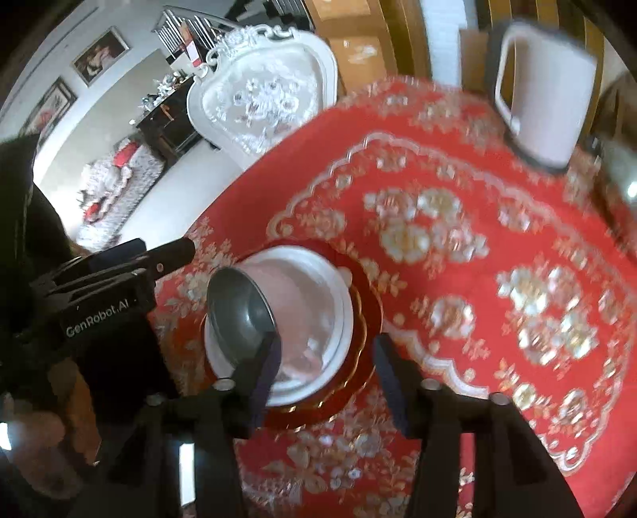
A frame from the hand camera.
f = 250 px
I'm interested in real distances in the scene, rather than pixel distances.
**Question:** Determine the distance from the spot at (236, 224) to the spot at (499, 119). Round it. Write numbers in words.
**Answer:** fifty-six centimetres

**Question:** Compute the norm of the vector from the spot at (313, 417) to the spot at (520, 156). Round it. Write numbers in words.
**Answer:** forty-seven centimetres

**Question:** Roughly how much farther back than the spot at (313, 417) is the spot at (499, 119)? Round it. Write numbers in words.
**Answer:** fourteen centimetres

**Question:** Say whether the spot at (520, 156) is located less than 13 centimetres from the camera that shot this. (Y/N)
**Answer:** N

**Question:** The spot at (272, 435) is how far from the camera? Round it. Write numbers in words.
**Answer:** twenty-three centimetres

